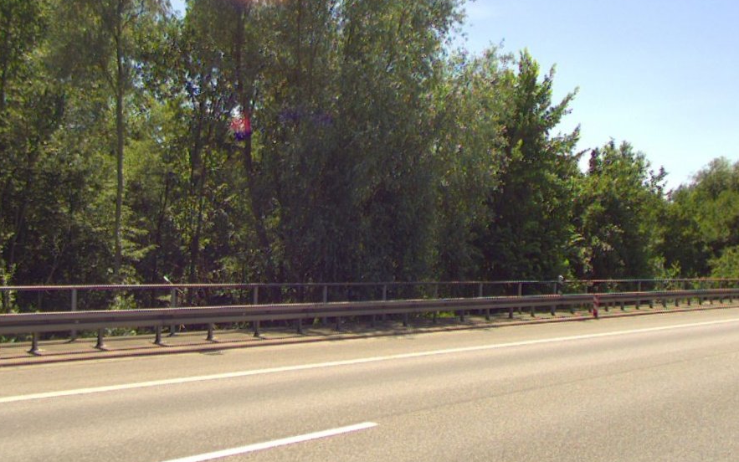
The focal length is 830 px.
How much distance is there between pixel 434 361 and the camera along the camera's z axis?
534 inches

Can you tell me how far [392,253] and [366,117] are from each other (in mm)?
4480

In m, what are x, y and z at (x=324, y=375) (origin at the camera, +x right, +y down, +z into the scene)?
(-0.65, 1.95, 11.67)

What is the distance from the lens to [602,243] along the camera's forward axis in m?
37.4

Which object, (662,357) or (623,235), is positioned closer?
(662,357)

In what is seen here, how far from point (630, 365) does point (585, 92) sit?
24.3 meters

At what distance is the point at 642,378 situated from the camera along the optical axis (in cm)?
1192

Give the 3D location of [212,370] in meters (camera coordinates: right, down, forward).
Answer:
(-2.31, 1.98, 12.05)

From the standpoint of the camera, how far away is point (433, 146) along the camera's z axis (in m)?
28.3

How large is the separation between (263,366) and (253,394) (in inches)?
113

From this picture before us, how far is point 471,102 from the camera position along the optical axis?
26458 millimetres

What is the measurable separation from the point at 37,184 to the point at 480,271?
19183 millimetres

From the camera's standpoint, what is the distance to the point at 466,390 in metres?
10.3

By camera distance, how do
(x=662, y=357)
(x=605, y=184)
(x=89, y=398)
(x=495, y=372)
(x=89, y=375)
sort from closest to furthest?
(x=89, y=398), (x=89, y=375), (x=495, y=372), (x=662, y=357), (x=605, y=184)

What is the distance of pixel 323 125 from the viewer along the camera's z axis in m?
23.2

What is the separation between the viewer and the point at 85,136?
82.9 ft

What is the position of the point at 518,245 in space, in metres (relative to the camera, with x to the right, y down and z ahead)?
(5.35, 0.54, 32.20)

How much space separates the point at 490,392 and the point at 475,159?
73.0ft

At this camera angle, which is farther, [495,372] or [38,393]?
[495,372]

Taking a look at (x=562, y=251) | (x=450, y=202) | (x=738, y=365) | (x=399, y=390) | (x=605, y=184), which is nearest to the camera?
(x=399, y=390)

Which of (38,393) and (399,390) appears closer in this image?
(38,393)

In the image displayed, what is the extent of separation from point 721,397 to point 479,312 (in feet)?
50.7

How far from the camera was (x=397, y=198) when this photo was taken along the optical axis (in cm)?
2648
